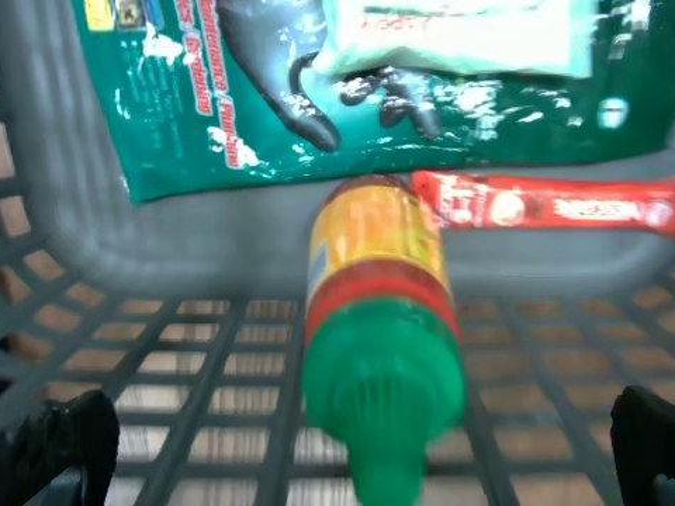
- Find the real distance, not the image one, between the bottle at (377,287) and the basket walls at (30,245).
- 20.2 cm
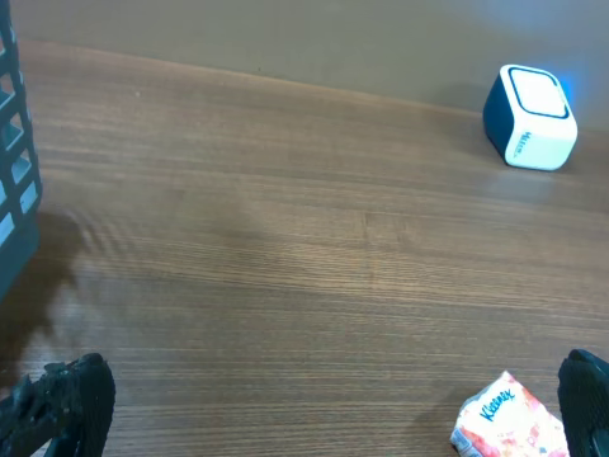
- Find the real distance, not the image one, between the tissue pack at (513,417) and the scanner at (532,117).
- 37.8 cm
